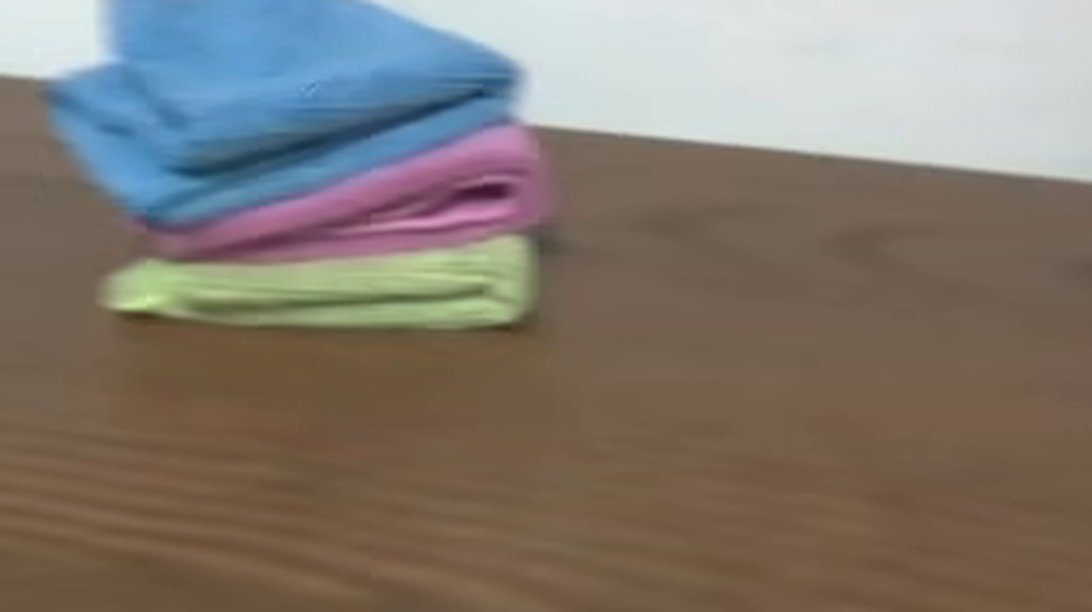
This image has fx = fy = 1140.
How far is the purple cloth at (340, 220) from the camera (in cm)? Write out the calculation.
Actual size: about 13.8 cm
Edge pixels: (192, 258), (548, 168)
Size in pixels = sqrt((548 - 192)^2 + (258 - 168)^2) = 367 px
Depth = focal length * actual size / size in pixels = 1140 * 13.8 / 367 = 42.9 cm
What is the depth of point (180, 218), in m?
0.397
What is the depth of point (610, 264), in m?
0.494
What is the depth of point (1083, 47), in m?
0.589
